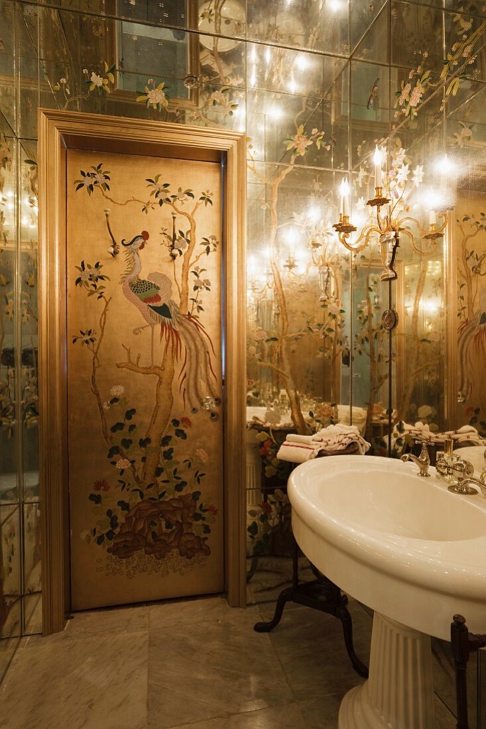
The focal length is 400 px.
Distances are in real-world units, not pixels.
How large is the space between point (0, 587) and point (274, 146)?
7.50ft

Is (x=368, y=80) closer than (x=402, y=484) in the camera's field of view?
No

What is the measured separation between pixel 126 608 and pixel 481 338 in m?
1.97

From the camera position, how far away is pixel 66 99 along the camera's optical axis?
1719 mm

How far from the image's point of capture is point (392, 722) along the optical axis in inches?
44.0

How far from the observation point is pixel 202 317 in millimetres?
1999

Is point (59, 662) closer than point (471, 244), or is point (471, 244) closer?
point (471, 244)

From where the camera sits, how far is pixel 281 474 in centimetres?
199

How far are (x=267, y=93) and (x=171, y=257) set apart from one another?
2.96ft

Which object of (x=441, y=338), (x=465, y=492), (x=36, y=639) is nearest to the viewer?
(x=465, y=492)

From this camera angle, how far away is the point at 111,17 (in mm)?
1715

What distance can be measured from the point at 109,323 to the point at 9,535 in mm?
1003

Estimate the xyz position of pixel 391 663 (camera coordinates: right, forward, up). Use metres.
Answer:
(0.42, 1.13, -0.85)

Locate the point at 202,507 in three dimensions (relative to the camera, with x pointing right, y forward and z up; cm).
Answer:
(-21, 203, -73)

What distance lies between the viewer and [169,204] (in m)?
1.95

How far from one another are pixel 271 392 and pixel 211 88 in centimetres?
145

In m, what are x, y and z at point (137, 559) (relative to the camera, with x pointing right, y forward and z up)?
(-0.52, 1.97, -0.97)

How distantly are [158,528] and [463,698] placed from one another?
1529mm

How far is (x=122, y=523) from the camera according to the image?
196 centimetres

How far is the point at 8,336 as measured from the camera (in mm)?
1633

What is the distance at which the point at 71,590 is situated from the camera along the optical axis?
191cm

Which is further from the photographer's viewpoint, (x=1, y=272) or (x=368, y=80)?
(x=368, y=80)

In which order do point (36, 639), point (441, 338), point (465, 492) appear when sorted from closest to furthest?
1. point (465, 492)
2. point (441, 338)
3. point (36, 639)
